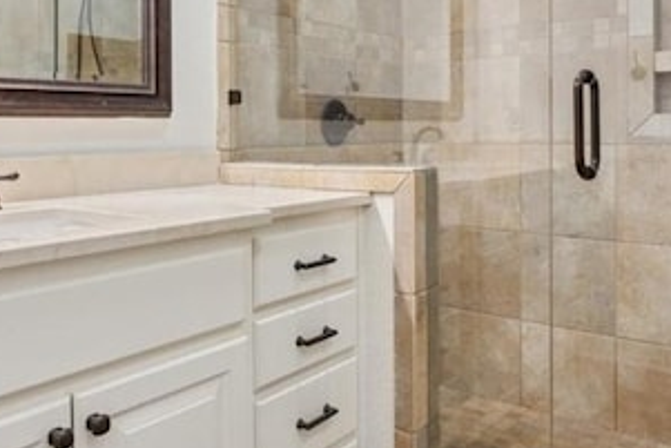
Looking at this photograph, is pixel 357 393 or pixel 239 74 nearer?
pixel 357 393

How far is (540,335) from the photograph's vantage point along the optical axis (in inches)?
90.3

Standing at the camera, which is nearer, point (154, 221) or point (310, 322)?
point (154, 221)

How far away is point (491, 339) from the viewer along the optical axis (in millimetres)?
2078

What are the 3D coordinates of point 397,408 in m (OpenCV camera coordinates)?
(0.14, 0.43, 1.77)

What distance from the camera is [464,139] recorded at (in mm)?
2417

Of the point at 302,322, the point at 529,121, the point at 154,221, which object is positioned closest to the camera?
the point at 154,221

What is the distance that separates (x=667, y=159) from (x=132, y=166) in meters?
1.69

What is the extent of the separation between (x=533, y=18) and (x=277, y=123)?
3.15 ft

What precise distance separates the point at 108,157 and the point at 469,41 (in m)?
1.40

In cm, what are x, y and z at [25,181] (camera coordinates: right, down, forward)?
(-74, -10, 162)

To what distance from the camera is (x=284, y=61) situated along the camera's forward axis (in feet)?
7.66

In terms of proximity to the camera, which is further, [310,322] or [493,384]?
[493,384]

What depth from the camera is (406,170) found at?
67.9 inches

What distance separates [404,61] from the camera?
8.68 ft

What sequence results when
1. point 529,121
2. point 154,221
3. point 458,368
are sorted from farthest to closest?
point 529,121, point 458,368, point 154,221

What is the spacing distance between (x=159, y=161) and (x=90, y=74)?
31 cm

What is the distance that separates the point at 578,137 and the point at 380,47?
0.78 metres

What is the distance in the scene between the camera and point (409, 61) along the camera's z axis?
2.64m

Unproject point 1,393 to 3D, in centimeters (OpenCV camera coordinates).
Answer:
(-48, 24, 101)

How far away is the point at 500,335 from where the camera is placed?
2119 millimetres

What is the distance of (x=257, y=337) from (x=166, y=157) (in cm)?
71

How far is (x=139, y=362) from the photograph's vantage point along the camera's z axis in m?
1.21
